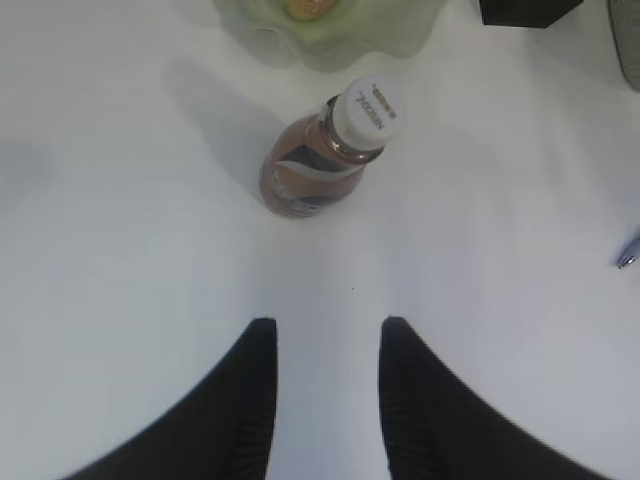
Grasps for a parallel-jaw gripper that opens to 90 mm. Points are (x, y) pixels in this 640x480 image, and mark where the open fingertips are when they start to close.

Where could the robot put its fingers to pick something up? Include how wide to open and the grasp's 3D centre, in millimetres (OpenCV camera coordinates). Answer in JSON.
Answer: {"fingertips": [[303, 92], [382, 181]], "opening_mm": 61, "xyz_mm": [12, -44, 252]}

